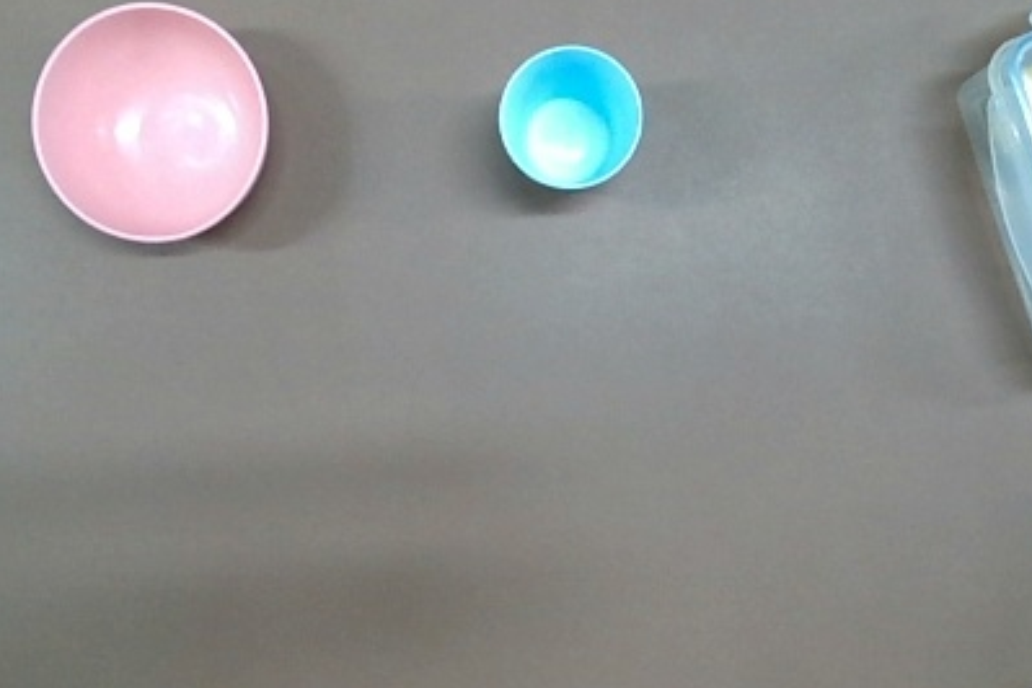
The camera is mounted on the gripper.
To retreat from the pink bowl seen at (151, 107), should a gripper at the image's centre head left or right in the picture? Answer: right
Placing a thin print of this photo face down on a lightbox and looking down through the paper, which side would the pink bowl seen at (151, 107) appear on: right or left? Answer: right
